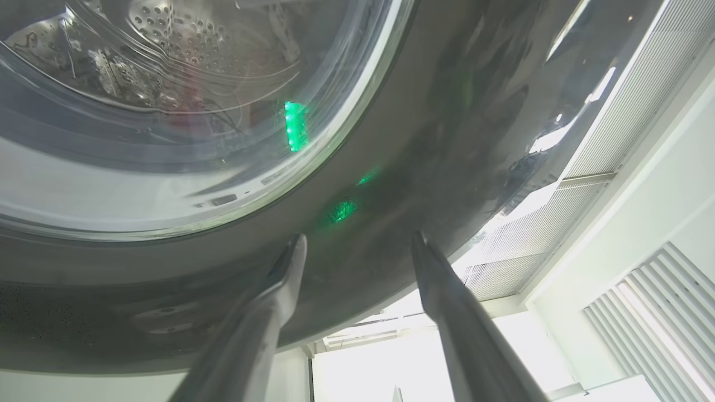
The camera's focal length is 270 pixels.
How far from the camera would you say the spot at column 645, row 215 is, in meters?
roughly 1.55 m
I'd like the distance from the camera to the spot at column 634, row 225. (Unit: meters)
roughly 1.61 m
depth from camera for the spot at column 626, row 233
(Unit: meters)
roughly 1.66 m
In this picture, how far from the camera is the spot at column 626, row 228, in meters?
roughly 1.66 m
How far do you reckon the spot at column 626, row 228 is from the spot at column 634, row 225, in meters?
roughly 0.05 m
